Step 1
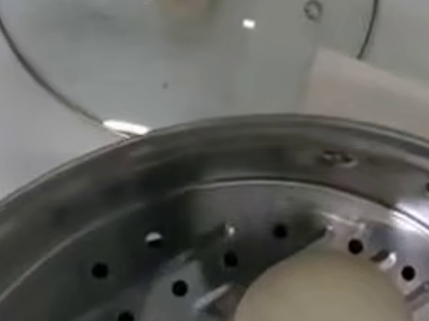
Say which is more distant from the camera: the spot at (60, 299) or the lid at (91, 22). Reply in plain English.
I'd go with the lid at (91, 22).
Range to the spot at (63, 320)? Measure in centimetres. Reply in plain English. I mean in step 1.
Maybe 25.4 cm.
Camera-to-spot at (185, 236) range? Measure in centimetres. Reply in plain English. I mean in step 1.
That's 25.7 cm.
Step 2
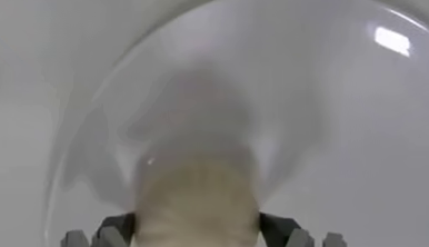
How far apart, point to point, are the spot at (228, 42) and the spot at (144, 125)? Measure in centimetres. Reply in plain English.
7.5 cm
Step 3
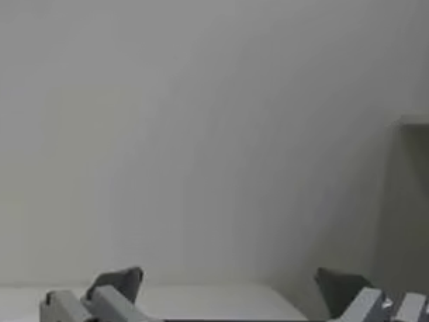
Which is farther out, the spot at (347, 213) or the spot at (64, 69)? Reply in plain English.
The spot at (347, 213), it's more distant.
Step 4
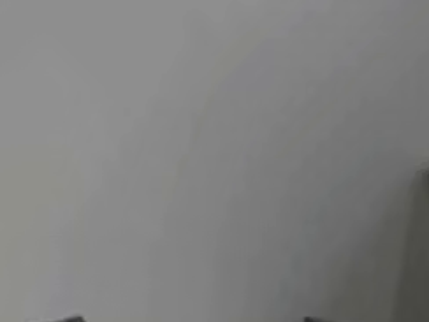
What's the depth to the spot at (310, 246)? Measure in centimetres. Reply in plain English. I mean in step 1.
25.3 cm, roughly.
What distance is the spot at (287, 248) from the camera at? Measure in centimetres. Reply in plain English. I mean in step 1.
It's 25.4 cm away.
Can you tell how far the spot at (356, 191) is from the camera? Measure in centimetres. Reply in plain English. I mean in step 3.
It's about 75.0 cm away.
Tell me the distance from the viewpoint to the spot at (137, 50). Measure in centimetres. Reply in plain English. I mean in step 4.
That's 67.2 cm.
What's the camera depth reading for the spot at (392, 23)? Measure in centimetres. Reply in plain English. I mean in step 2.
About 25.1 cm from the camera.
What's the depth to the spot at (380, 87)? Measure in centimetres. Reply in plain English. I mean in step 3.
I'd say 74.7 cm.
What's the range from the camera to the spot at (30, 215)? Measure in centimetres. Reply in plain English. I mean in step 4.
Approximately 63.3 cm.
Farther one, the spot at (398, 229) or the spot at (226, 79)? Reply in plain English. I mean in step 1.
Probably the spot at (226, 79).
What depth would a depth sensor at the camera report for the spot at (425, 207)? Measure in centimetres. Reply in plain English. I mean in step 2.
26.2 cm.
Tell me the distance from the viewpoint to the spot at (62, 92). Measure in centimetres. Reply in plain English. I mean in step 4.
64.6 cm, roughly.
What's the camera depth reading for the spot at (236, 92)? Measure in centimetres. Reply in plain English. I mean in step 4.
Somewhere near 70.7 cm.
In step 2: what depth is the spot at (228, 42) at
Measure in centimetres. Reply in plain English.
It's roughly 23.7 cm from the lens.
